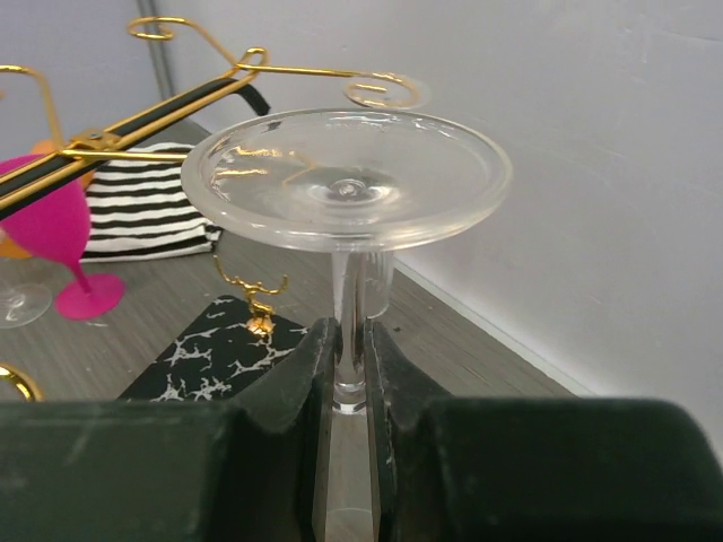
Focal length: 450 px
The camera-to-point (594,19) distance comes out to 33 cm.
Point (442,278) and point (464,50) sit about 27 cm from each other.
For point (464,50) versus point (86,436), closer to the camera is point (86,436).
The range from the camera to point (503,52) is 39 cm.
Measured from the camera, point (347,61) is 52 cm away.
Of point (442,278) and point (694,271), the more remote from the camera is point (442,278).
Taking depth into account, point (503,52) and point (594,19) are 8 cm apart.
